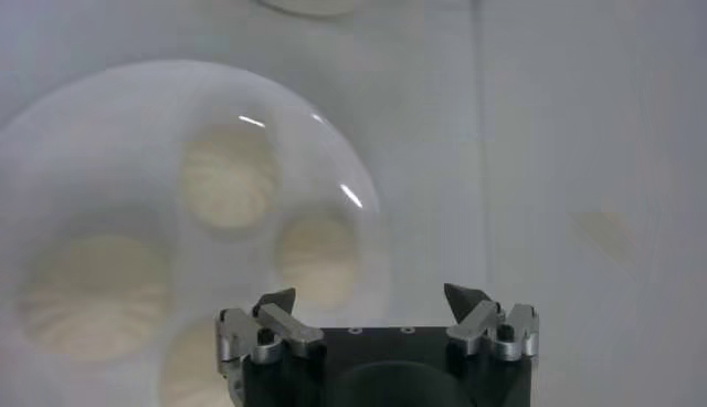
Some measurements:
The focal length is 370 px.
Of point <60, 149> and point <261, 82>, the one in front from the camera's view is point <60, 149>.
Seen from the camera, of point <112, 244> and point <274, 127> the further one is point <274, 127>.
The range from the camera to point <227, 76> is 29 cm.
Seen from the camera, point <56, 166> lies at a depth of 23 cm.
